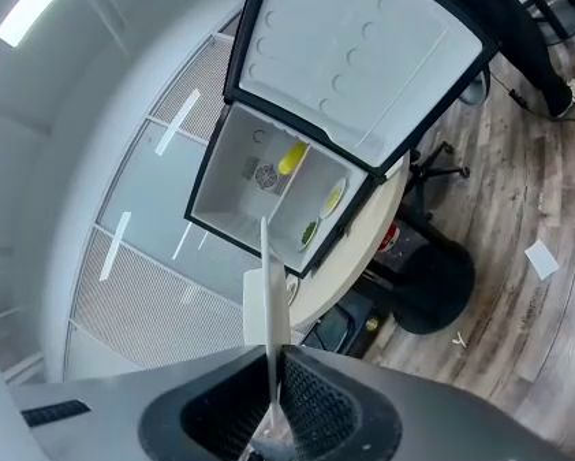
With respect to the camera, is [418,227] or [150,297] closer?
[418,227]

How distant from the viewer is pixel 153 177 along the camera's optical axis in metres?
1.576

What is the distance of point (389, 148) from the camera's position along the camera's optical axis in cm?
42.0

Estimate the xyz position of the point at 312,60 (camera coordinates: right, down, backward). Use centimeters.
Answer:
(5.3, -34.3, -35.8)

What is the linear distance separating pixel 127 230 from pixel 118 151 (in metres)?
0.767

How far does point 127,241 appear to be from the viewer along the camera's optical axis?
1535 mm

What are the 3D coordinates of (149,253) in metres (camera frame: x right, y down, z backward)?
(-1.188, 0.186, -1.554)

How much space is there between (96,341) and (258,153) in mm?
2448

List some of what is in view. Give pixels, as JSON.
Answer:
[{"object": "plate", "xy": [265, 285]}]

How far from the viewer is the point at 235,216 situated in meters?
0.768

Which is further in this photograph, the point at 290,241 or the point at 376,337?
the point at 376,337

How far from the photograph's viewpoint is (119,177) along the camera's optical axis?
5.045ft

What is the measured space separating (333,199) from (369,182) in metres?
0.142

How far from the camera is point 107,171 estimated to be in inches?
59.63

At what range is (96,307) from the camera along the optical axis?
4.852ft

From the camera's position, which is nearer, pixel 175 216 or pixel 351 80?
pixel 351 80

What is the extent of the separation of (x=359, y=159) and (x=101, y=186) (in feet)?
7.118

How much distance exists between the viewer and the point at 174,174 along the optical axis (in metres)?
1.598
